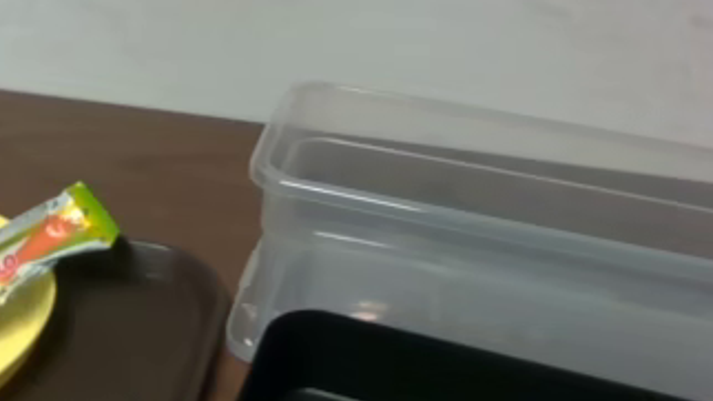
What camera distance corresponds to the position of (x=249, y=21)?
0.583 m

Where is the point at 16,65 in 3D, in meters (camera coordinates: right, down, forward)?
(-0.295, -0.118, 0.590)

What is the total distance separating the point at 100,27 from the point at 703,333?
485 mm

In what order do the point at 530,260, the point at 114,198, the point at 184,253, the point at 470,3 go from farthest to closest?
1. the point at 470,3
2. the point at 114,198
3. the point at 184,253
4. the point at 530,260

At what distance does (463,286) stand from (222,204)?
0.179 metres

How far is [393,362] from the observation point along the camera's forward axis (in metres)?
0.333

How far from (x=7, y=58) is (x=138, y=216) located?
0.244 meters

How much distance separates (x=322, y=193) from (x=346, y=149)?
11.9 cm

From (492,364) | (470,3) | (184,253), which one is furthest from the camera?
(470,3)

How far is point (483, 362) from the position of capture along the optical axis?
1.071ft

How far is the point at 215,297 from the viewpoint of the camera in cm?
38.6

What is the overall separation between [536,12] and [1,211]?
42.7 cm

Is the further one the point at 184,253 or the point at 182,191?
the point at 182,191

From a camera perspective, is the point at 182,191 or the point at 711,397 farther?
the point at 182,191

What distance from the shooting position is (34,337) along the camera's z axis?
12.61 inches

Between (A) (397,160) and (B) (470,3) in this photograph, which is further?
(B) (470,3)

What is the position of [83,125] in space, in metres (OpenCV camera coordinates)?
(-0.222, -0.062, 0.560)

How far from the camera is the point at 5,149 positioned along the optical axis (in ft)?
1.657

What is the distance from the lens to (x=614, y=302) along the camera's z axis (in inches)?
17.35

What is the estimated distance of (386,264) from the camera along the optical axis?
1.327 ft

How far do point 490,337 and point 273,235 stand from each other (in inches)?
5.27

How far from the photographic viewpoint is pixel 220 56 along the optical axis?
59.6 centimetres

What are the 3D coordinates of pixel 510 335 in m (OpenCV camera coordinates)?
(0.080, 0.073, 0.400)
